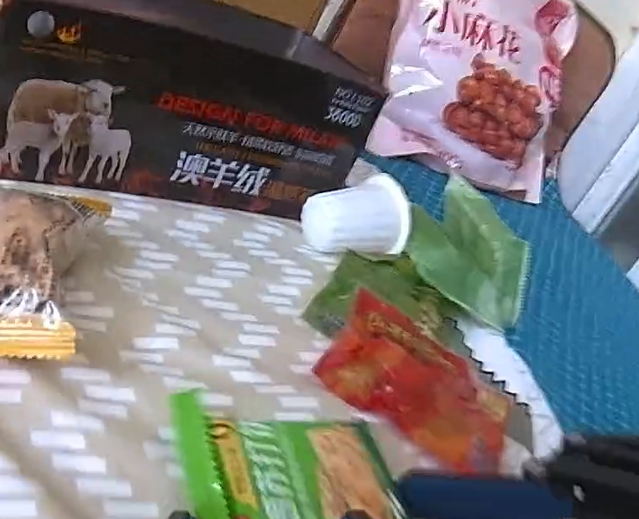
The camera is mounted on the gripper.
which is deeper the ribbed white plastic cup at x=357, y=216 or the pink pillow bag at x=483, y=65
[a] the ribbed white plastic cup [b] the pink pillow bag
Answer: b
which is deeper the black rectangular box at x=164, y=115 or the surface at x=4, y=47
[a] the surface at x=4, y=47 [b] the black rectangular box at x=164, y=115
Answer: b
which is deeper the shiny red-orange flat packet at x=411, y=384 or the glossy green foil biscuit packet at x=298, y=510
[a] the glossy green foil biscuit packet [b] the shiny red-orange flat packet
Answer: b
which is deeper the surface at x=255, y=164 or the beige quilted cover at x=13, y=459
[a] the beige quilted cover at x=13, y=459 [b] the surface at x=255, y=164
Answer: b
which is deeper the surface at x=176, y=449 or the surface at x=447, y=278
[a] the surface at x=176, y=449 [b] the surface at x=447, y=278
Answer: b
